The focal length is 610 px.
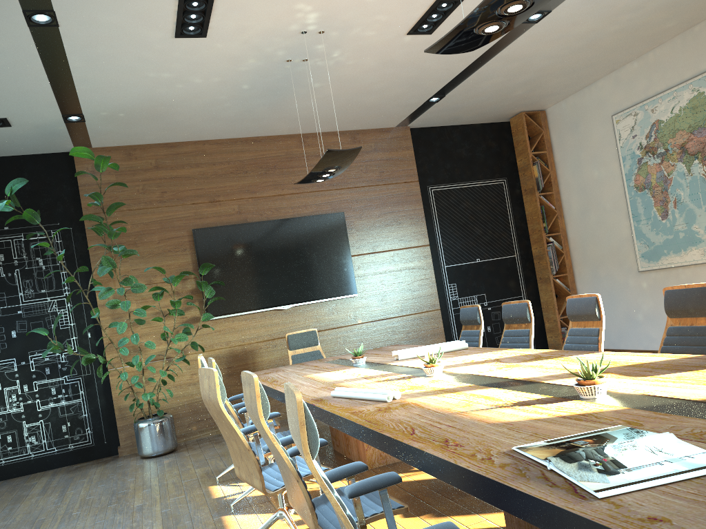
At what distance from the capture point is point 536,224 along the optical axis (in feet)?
29.6

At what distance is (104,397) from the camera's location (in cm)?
734

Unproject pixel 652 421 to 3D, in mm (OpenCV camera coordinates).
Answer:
(1012, 434, 2063)

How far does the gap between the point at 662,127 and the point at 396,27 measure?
3.74 metres

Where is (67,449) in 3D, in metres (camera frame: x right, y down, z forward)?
(-3.36, 1.84, 7.17)

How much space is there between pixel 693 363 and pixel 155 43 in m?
4.53

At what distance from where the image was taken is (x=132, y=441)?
7.32 metres

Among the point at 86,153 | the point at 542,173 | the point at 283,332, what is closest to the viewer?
the point at 86,153

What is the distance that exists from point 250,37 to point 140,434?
171 inches

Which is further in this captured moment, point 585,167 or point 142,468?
point 585,167

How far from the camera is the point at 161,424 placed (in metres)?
6.84

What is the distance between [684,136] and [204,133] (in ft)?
18.6

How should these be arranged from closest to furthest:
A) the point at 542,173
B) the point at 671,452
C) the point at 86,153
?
the point at 671,452 → the point at 86,153 → the point at 542,173

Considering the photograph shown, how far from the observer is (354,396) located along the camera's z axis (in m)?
3.54

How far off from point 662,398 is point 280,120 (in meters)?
6.15

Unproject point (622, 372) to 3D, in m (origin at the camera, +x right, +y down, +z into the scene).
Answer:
(1.33, 0.39, 3.02)

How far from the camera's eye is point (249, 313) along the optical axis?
779 cm

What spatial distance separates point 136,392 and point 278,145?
3.63m

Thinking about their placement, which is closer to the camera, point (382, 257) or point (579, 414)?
point (579, 414)

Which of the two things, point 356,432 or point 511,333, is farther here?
point 511,333

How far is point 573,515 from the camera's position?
1410 millimetres

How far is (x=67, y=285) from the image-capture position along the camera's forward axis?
729 cm

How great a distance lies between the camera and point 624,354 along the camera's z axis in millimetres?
3555
